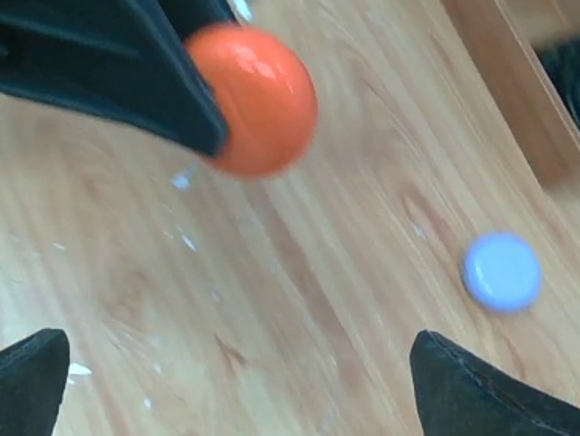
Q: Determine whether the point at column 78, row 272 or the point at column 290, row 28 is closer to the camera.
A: point at column 78, row 272
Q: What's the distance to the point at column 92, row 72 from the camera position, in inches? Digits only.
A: 7.2
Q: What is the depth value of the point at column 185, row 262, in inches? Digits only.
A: 14.6
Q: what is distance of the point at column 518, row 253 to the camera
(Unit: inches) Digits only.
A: 15.4
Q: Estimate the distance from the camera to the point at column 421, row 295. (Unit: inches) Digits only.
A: 15.4
